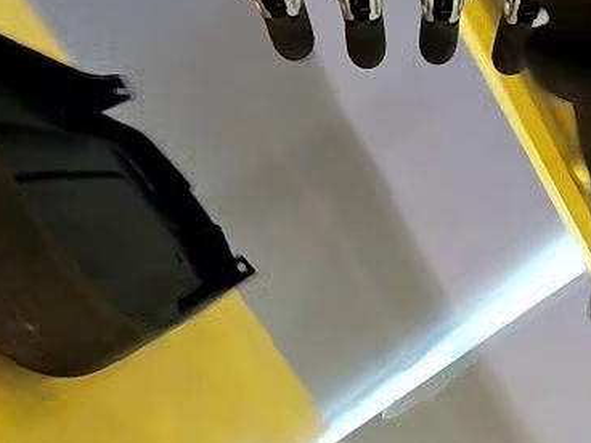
1. Depth estimate for the point at (442,53), please.
[1] 18.2 cm
[2] 8.5 cm
1
2. Depth check: is the point at (538,48) in front of the point at (357,278) from the camera's point of view?
[1] Yes
[2] No
1
3. In three-dimensional space, how far apart are the point at (442,53) and the point at (538,48)?
[1] 6.6 cm
[2] 13.2 cm
2
4. what depth is the point at (506,278) at
[1] 51.5 cm
[2] 79.4 cm
2
5. Using depth, how far is the point at (387,145) from the point at (506,278)?
[1] 6.9 cm
[2] 18.3 cm
[3] 11.2 cm
[4] 29.8 cm
4
6. the depth at the point at (387,145)?
[1] 295.1 cm
[2] 152.8 cm
[3] 79.1 cm
3
7. depth of the point at (476,331)
[1] 176.0 cm
[2] 848.7 cm
[3] 80.2 cm
[4] 386.5 cm
3
8. In three-dimensional space, how far apart are the point at (379,204) and the point at (357,278)?
[1] 22.2 cm
[2] 12.4 cm
2
